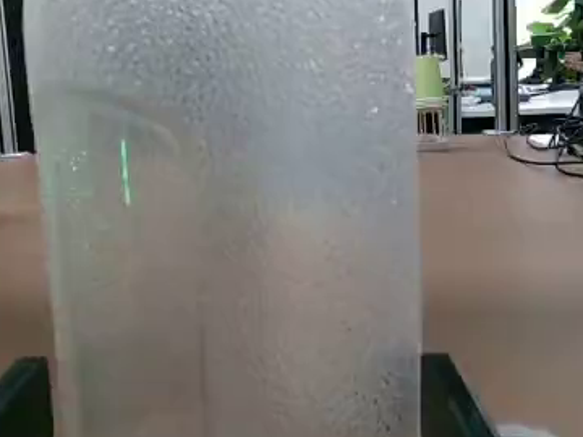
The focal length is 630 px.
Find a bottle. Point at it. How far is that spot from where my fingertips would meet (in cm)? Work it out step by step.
Where the fingertips would meet: at (241, 358), depth ~ 15.6 cm
Bottle: at (217, 10), depth ~ 11.4 cm
Forward = object depth - fingertip depth = 11.4 - 15.6 = -4.2 cm
Right of the fingertips ~ -0.2 cm
Down from the fingertips ~ -7.8 cm
Straight-line distance = sqrt(forward**2 + right**2 + down**2) = sqrt((-4.2)**2 + (-0.2)**2 + (-7.8)**2) = 8.9 cm
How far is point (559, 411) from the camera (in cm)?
31.2
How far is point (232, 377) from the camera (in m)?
0.122
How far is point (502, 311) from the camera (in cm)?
44.0
